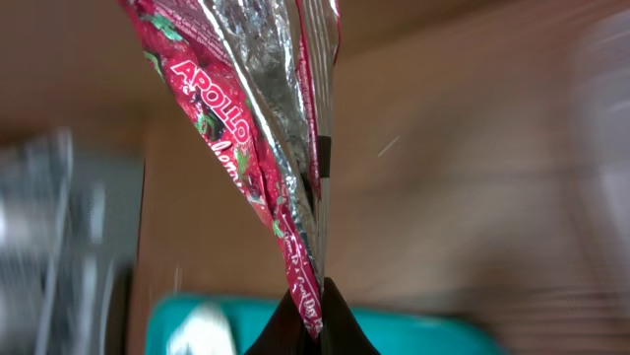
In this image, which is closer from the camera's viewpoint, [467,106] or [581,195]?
[581,195]

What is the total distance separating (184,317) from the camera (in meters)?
0.391

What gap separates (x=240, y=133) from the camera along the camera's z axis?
0.078 metres

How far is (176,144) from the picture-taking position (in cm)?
45.6

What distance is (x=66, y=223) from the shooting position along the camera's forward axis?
15.61 inches

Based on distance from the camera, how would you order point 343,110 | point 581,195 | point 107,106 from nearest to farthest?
point 581,195, point 343,110, point 107,106

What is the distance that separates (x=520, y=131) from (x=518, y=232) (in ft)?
0.267

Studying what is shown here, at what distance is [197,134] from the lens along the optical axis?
439 millimetres

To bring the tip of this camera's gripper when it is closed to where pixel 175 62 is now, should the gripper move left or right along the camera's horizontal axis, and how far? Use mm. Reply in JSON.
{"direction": "left", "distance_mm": 34}

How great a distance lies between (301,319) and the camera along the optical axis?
0.224 feet

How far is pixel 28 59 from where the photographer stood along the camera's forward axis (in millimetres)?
418

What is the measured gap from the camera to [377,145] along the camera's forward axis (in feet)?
1.030

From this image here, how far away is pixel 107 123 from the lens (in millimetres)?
546

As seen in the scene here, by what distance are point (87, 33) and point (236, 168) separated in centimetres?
40.3

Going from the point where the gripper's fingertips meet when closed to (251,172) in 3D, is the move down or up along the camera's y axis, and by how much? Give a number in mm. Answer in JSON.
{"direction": "up", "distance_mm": 36}

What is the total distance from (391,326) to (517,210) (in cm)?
14.2

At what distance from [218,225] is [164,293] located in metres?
0.122

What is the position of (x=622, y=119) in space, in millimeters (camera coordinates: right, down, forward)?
(225, -41, 229)

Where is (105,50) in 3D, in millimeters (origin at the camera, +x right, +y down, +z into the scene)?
(-261, -158, 400)

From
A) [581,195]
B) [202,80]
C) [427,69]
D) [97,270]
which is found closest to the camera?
[202,80]

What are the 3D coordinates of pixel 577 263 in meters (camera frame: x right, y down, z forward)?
(0.191, 0.063, 0.228)

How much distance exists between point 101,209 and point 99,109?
0.732 feet

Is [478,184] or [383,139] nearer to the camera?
[478,184]

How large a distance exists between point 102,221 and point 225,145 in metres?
0.440

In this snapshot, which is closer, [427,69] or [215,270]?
[427,69]

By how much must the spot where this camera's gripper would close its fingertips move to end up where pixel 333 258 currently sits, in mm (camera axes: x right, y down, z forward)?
(21, 47, 221)

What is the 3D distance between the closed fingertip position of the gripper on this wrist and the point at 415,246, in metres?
0.210
